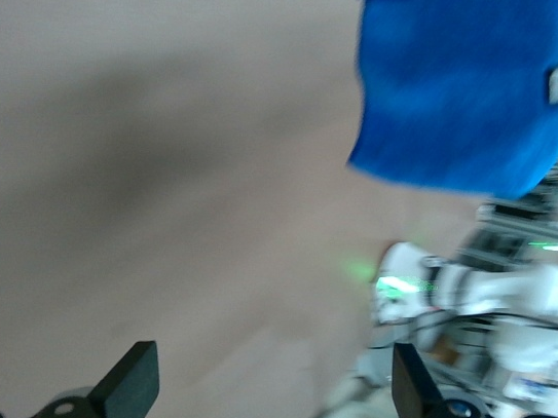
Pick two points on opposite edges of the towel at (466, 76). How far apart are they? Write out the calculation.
True size ≈ 14.7 cm
Opposite edges: (359, 69), (547, 82)
Size in the image = √((547 - 359)² + (82 - 69)²) = 188 px
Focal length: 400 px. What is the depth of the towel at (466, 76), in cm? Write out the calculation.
Depth = focal length × true size / size in the image = 400 × 14.7 / 188 = 31.3 cm
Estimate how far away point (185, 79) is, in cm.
51.2
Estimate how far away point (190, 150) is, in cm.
54.1
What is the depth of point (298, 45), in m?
0.643
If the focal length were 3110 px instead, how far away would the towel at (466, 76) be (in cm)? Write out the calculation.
Depth = focal length × true size / size in the image = 3110 × 14.7 / 188 = 243.2 cm
